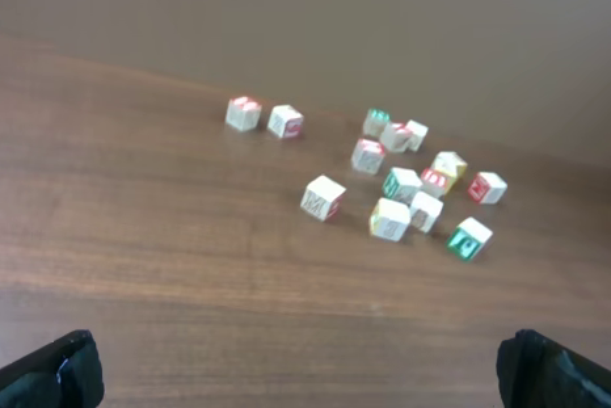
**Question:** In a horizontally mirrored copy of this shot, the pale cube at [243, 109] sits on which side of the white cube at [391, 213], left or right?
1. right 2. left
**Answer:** 1

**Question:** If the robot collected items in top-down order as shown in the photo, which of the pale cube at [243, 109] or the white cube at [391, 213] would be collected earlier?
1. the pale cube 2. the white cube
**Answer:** 1

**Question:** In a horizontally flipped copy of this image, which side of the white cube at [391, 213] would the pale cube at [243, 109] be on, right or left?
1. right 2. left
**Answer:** 1

